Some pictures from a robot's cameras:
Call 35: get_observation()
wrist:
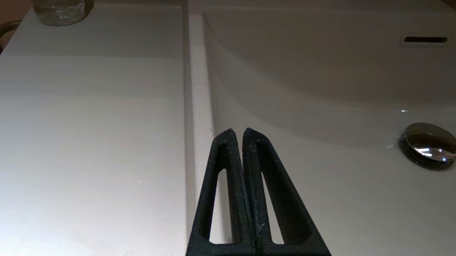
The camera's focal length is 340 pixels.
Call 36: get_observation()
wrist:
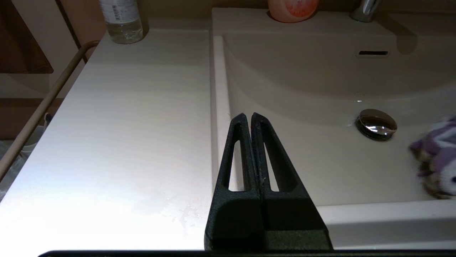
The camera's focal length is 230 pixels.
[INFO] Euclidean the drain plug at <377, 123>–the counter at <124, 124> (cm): 43.9
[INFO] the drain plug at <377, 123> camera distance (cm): 43.0
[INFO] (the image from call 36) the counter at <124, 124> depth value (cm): 33.2
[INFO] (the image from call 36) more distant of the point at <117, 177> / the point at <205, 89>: point at <205, 89>
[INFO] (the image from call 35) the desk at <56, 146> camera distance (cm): 32.0
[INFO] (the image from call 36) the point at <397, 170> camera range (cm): 37.1
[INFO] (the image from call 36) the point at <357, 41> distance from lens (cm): 43.1
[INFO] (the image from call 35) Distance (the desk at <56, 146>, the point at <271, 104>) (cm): 26.2
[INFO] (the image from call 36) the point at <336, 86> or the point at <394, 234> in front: point at <394, 234>
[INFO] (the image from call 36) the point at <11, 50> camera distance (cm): 52.3
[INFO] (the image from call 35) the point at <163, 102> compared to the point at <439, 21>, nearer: point at <163, 102>
